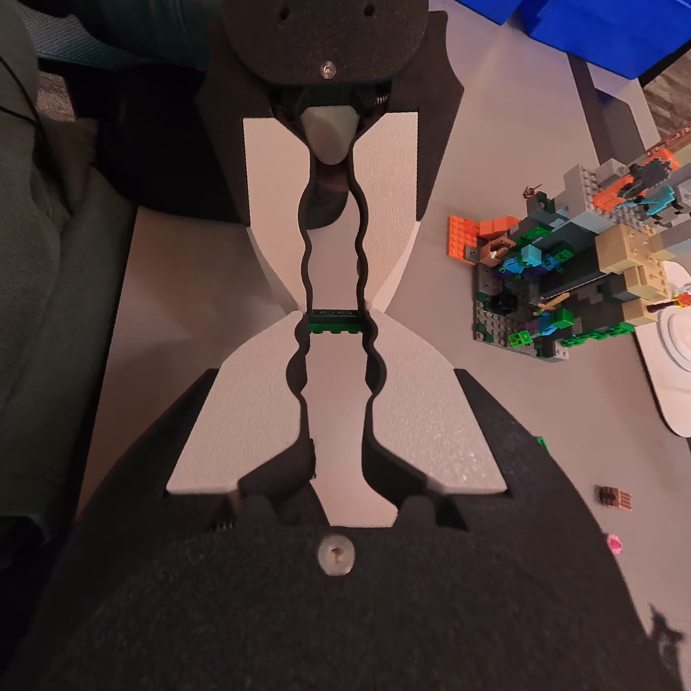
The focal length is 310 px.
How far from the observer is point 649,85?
2.570 metres

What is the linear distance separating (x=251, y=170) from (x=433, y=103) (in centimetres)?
7.5

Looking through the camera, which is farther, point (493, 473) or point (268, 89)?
point (268, 89)

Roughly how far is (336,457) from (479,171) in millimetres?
350

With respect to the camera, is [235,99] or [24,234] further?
[24,234]

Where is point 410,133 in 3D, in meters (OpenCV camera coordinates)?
(0.026, -0.084, 0.121)

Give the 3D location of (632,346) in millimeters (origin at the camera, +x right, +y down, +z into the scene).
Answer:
(333, 0, 375)

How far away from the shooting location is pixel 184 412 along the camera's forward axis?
79 millimetres

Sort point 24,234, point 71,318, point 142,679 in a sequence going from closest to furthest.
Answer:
point 142,679
point 24,234
point 71,318

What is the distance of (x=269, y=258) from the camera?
0.438 ft

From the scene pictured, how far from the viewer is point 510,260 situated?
296mm

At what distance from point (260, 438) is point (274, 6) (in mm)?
144

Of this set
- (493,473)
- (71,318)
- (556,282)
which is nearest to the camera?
(493,473)

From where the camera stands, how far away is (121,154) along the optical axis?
0.201 meters

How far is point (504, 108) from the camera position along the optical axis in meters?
0.411

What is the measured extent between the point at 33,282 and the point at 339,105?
0.162 meters

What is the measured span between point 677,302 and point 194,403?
0.321m

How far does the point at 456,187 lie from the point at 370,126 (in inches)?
10.23

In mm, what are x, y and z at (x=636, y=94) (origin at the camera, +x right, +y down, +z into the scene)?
(529, -460, 572)

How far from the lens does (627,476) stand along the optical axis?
0.319 metres

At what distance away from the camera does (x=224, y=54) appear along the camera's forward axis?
11.1cm

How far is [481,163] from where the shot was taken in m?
0.365

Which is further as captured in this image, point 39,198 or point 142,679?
point 39,198
